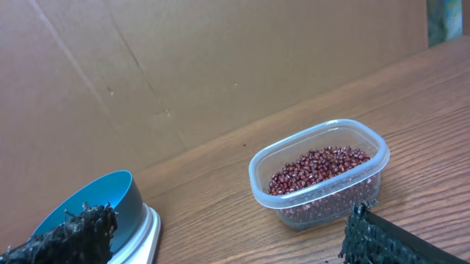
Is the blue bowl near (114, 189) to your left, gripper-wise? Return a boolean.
true
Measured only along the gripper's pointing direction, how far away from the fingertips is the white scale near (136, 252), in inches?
The white scale near (136, 252) is 6.6 in ahead.
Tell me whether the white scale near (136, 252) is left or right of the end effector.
That's left.
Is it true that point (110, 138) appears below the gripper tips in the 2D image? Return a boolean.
False.
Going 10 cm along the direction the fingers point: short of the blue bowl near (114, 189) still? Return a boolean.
true
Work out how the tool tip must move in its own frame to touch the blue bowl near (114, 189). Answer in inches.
It's 8.6 in to the left, 8.1 in down and 10.9 in forward.
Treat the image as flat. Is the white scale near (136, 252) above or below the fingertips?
The white scale near (136, 252) appears below the fingertips in the image.
